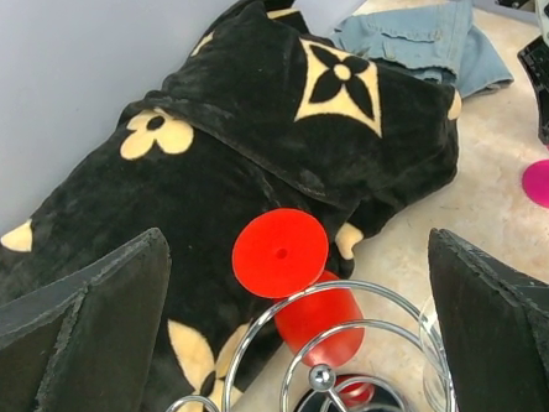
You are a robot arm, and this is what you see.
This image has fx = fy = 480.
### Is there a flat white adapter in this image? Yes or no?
No

### Find the depth of point column 56, row 58. Reply in plain English.
Estimated at 0.561 m.

